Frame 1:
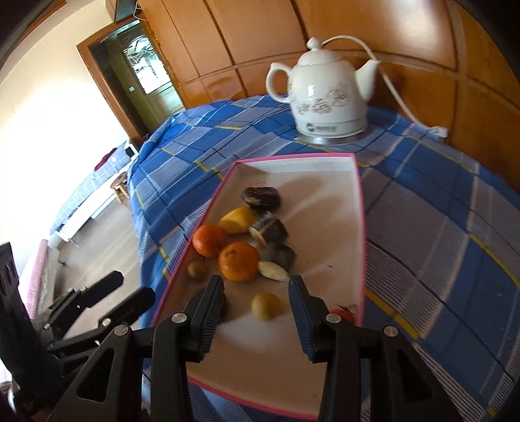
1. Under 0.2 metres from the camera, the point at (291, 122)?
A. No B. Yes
A. No
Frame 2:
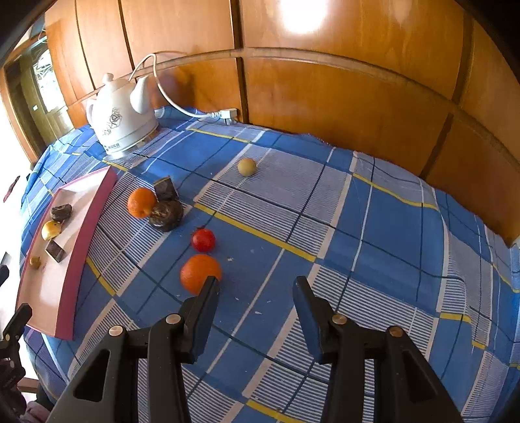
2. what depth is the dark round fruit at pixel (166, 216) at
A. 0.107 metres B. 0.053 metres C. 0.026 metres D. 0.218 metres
D. 0.218 metres
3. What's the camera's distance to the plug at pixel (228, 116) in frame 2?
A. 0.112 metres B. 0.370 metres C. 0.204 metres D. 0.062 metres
B. 0.370 metres
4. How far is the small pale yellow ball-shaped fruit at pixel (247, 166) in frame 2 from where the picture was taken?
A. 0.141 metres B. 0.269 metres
B. 0.269 metres
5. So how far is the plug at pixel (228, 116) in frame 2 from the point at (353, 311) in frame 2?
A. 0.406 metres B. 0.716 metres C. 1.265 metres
A. 0.406 metres
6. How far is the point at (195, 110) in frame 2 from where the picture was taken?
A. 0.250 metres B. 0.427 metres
B. 0.427 metres
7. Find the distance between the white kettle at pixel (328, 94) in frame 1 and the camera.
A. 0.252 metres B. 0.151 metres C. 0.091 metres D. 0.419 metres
A. 0.252 metres
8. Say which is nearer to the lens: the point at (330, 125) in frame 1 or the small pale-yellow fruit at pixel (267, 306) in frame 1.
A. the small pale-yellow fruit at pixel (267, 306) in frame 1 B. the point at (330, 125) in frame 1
A. the small pale-yellow fruit at pixel (267, 306) in frame 1
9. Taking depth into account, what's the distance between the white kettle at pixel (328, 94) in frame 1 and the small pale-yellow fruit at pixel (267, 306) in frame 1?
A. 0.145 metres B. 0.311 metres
B. 0.311 metres
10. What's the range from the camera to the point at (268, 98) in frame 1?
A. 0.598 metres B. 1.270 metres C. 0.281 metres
A. 0.598 metres
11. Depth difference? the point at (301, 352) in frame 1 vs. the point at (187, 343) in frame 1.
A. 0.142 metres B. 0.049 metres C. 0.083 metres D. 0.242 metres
C. 0.083 metres
